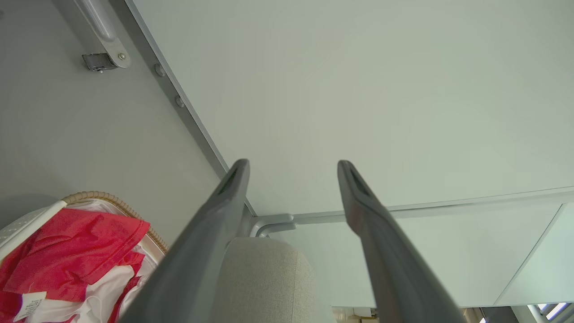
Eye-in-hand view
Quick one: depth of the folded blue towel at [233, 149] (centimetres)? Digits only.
no folded blue towel visible
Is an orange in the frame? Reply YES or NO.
NO
Straight-line distance, the surface at [471, 277] to the surface at [62, 246] (centimetres)? Digits only.
154.0
Distance of the surface at [268, 129] from camera < 200 centimetres? Reply YES or NO.
YES
